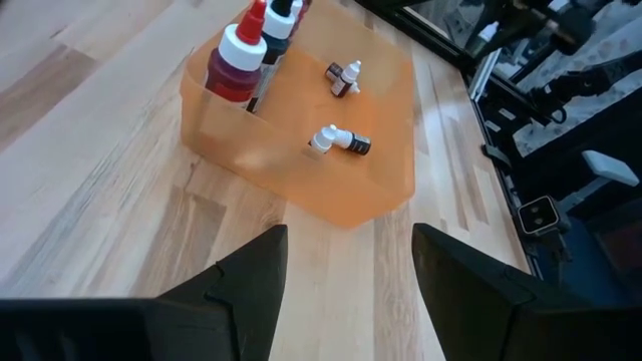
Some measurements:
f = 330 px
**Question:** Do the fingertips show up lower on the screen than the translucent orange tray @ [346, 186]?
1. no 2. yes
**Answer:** 2

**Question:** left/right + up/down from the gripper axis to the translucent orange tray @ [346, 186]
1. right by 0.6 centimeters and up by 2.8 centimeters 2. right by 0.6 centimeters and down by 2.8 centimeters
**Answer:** 2

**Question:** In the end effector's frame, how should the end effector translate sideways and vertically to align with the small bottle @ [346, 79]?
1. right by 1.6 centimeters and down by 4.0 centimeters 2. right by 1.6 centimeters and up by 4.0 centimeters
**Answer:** 2

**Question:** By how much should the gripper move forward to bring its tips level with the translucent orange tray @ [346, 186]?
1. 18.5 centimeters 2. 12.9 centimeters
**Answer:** 2

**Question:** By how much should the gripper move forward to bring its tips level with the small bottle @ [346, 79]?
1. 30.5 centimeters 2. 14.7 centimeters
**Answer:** 1

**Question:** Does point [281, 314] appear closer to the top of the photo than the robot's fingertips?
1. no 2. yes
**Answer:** 1

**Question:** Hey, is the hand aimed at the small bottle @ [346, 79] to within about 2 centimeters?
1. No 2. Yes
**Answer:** 1

